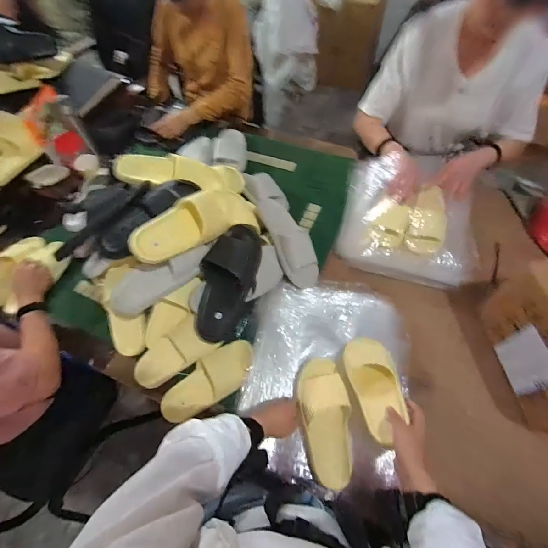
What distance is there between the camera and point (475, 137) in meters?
0.97

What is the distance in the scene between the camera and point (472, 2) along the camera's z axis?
0.75 meters

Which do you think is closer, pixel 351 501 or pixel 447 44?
pixel 351 501

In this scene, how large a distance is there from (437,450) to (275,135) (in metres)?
1.07

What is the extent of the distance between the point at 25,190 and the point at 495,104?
1.40 meters

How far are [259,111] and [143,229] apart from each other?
0.94 meters

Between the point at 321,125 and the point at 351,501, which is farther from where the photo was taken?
the point at 321,125

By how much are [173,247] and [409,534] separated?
2.075ft

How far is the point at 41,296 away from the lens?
813 millimetres

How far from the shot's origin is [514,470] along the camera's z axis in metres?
0.63

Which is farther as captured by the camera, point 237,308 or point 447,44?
point 447,44

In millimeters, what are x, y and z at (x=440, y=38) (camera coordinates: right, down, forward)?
(422, -595, 815)

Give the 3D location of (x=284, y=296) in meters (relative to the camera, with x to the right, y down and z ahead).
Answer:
(0.026, 0.055, 0.797)

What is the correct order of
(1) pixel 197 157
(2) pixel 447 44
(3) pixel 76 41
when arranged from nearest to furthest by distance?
(2) pixel 447 44, (1) pixel 197 157, (3) pixel 76 41

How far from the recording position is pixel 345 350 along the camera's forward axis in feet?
2.45

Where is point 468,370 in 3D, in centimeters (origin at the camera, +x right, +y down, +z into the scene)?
(43.3, 21.5, 71.7)

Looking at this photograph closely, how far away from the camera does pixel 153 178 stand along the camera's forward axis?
764 mm

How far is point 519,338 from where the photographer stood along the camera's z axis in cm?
64.8

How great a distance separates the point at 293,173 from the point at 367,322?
556 mm

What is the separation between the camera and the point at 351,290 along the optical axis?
817mm

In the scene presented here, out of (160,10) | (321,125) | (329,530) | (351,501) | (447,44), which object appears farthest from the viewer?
(321,125)

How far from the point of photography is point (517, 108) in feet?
2.89

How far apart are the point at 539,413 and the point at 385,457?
1.019 feet
